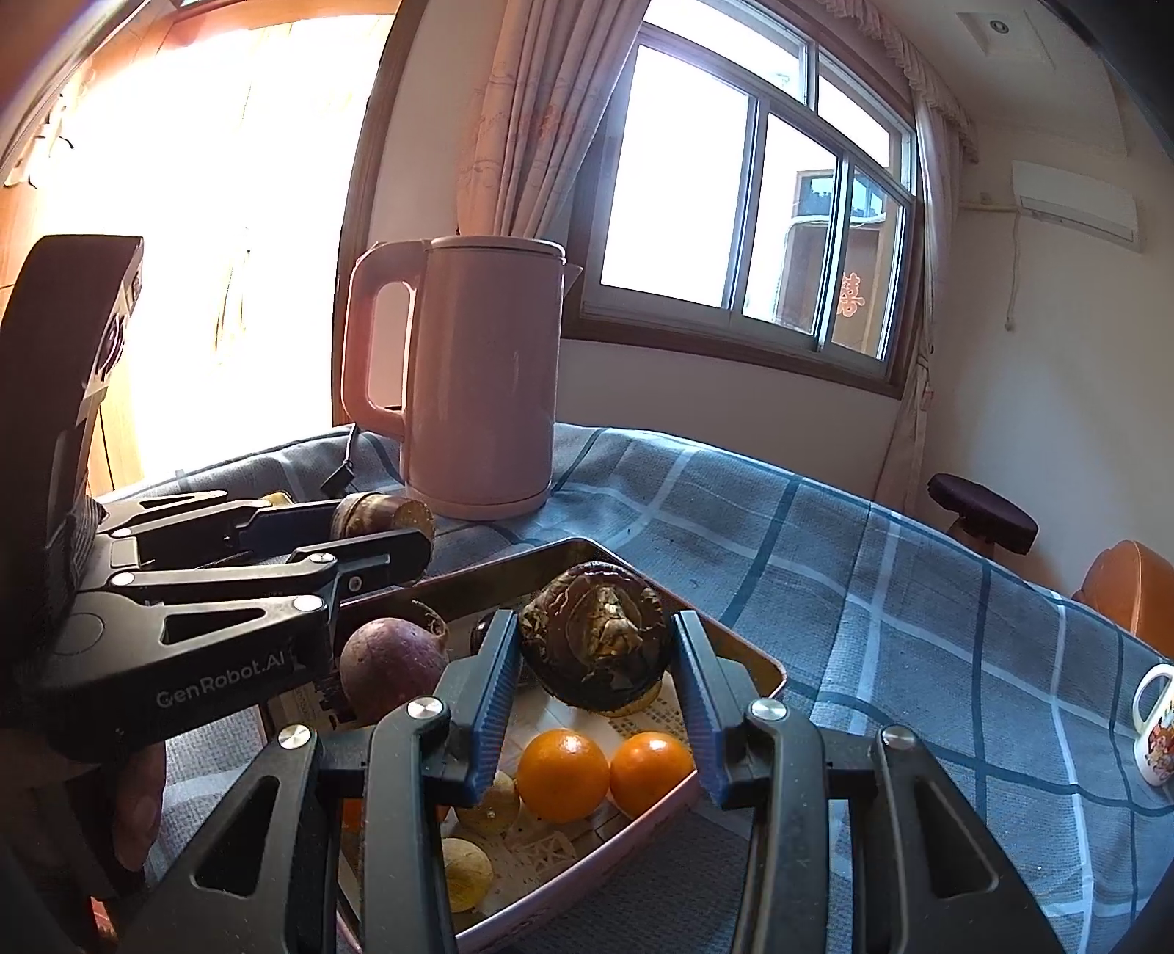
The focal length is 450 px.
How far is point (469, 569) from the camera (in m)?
0.22
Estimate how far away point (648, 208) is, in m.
1.10
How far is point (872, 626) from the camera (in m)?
0.27
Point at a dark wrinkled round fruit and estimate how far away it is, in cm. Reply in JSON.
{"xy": [596, 643], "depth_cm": 10.2}
